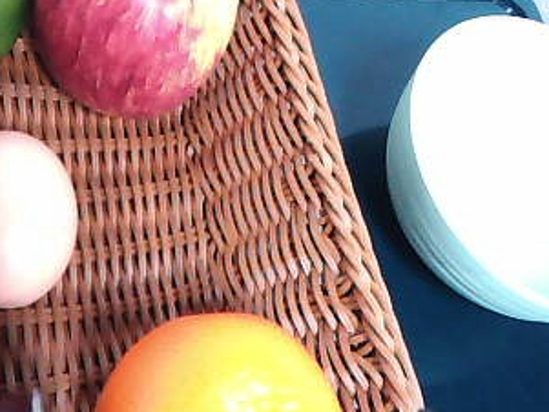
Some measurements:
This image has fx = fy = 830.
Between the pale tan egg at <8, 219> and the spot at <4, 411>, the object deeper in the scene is the pale tan egg at <8, 219>.
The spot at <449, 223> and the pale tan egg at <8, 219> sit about 166 millimeters from each other.
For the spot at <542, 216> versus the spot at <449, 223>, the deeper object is the spot at <542, 216>.
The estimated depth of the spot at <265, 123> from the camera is 317 millimeters.
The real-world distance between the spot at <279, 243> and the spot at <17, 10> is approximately 125 millimeters.
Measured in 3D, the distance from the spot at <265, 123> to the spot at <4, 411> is 148 millimeters.
